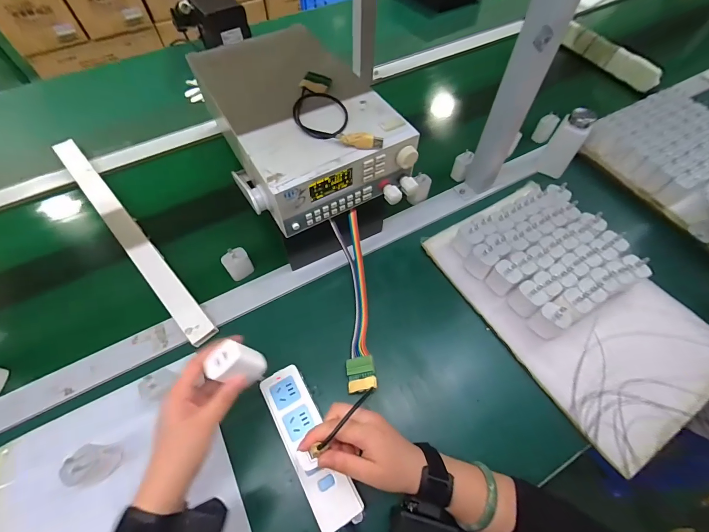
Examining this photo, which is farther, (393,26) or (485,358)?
(393,26)

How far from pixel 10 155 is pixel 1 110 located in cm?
11.3

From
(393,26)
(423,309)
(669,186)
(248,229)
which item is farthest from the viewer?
(393,26)

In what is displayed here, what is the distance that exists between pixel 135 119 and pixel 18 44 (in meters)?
1.07

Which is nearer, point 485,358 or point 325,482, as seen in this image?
point 325,482

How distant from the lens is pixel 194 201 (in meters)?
0.76

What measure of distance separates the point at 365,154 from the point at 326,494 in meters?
0.41

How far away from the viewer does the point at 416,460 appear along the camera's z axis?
1.187 feet

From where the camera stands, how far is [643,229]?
0.65 meters

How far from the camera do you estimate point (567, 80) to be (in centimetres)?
92.8

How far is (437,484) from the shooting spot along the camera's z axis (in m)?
0.35

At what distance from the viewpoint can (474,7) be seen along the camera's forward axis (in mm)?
1002

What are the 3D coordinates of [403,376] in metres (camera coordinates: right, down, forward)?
(0.071, 0.160, 0.477)

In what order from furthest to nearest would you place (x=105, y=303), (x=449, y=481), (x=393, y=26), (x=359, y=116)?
(x=393, y=26) → (x=105, y=303) → (x=359, y=116) → (x=449, y=481)

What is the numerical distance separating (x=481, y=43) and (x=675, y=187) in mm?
586

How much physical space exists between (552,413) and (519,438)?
0.06m

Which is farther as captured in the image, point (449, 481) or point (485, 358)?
point (485, 358)

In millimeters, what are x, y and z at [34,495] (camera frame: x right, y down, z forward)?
(-379, 272, 389)

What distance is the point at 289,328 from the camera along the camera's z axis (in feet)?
1.60

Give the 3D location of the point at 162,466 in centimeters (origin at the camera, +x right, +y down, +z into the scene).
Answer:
(-18.0, 18.8, 30.7)

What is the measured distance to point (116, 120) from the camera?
102.1cm

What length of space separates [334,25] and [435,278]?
1.04 metres

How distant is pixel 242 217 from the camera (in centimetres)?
79.8
